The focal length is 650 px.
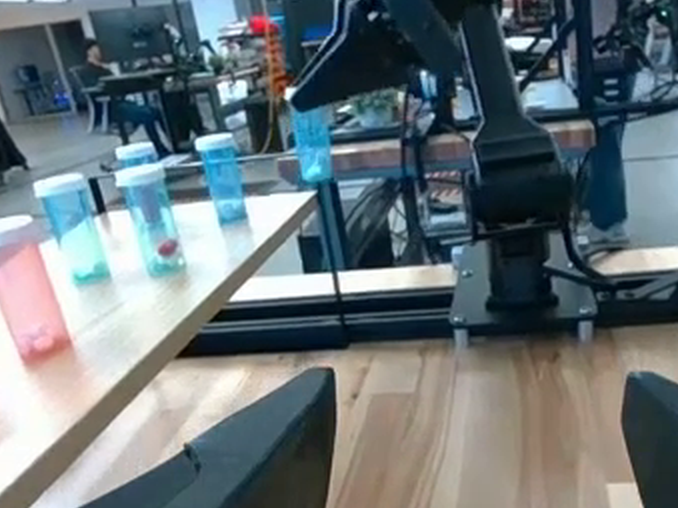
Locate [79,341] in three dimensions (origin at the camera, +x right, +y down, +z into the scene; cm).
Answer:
(-12.1, 4.2, 32.5)

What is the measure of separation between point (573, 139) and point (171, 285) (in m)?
1.18

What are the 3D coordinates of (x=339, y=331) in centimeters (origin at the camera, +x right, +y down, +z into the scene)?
(0.2, 7.1, 59.7)

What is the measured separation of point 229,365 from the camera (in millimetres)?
606

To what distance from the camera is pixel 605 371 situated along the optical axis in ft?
1.54

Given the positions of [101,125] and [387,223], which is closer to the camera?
[387,223]

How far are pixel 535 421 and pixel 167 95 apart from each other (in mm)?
4487

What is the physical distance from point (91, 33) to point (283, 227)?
4.51m

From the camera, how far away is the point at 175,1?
4434 mm

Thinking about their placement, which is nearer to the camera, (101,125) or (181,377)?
(181,377)

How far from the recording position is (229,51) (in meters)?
4.45

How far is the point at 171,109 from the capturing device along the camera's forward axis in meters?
4.61

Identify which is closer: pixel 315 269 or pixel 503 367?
pixel 503 367

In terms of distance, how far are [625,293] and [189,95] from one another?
4.41 m

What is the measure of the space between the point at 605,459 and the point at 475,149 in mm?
261

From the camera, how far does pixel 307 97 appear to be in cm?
41.4

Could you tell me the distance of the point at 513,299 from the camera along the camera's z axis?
1.809 ft

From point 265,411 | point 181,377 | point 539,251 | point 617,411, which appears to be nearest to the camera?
point 265,411

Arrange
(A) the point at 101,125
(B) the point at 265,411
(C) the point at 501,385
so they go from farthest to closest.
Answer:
(A) the point at 101,125 → (C) the point at 501,385 → (B) the point at 265,411

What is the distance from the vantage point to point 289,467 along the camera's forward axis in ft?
0.26

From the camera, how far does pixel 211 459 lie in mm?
73

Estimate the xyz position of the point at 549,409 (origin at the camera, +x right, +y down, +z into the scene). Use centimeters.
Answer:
(14.9, 11.0, 43.9)

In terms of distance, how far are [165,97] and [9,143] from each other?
998 millimetres
